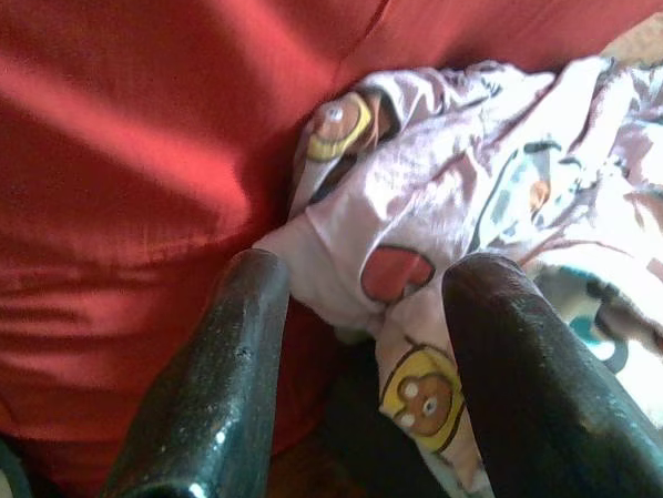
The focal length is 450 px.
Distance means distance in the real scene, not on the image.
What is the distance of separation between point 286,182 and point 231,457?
303mm

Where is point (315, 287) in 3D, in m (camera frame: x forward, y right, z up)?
(0.363, -0.014, -0.032)

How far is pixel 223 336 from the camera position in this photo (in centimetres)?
6.7

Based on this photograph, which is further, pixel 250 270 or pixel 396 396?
pixel 396 396

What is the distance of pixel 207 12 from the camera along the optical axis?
179 mm

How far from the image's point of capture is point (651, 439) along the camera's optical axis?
5.5cm

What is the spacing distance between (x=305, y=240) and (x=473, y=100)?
19.4 cm

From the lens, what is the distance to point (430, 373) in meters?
0.333

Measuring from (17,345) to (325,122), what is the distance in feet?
0.855

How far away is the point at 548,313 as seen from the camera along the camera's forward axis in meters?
0.073

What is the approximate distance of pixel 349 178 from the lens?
0.330 metres

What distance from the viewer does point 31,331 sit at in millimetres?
295

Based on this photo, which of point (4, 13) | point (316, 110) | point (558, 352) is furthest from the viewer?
point (316, 110)

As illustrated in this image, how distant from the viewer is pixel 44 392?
0.352m

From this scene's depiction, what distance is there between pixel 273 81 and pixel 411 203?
138 millimetres

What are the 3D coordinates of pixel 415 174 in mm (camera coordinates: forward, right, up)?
(341, 64, 57)

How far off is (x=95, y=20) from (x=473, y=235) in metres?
0.278

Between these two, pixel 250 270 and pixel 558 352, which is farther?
pixel 250 270

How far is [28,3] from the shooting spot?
143 mm

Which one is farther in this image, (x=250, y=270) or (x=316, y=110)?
(x=316, y=110)

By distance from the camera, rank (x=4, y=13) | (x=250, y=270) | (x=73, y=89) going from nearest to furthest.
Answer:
1. (x=250, y=270)
2. (x=4, y=13)
3. (x=73, y=89)

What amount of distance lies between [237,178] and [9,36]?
161mm

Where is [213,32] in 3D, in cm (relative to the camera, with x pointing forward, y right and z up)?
(19.0, -5.1, 9.2)
